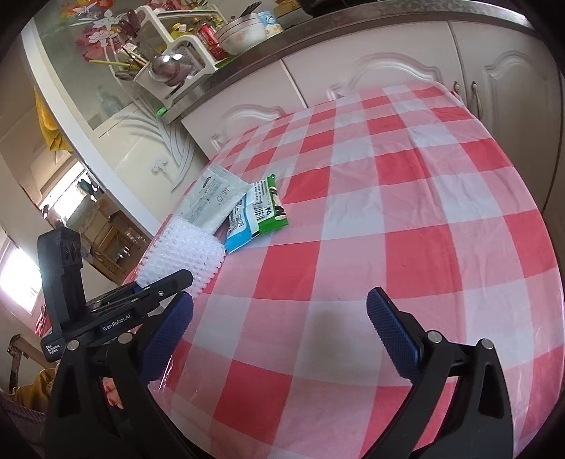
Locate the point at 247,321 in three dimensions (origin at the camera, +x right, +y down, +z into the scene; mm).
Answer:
(-27, 77, 170)

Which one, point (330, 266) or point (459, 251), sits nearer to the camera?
point (459, 251)

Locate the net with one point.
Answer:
[184, 254]

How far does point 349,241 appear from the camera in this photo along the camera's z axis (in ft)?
0.57

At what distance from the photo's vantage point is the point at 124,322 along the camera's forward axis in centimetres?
12.3

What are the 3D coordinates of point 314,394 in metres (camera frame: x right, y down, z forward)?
(0.022, 0.103, 0.107)

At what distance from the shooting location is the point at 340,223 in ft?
0.62

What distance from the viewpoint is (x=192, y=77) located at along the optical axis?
18.32 inches

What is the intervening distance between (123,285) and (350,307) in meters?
0.24

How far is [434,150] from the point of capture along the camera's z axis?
183 millimetres

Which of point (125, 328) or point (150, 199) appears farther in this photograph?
point (150, 199)

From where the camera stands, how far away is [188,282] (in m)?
0.20

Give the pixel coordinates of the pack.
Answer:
(211, 197)

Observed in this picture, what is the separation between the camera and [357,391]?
0.10 metres

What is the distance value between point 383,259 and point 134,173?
720 mm

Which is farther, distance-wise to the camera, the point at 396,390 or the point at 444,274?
the point at 444,274

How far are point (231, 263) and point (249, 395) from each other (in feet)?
0.46

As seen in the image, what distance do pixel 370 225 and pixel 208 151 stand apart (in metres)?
0.67

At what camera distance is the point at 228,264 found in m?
0.23
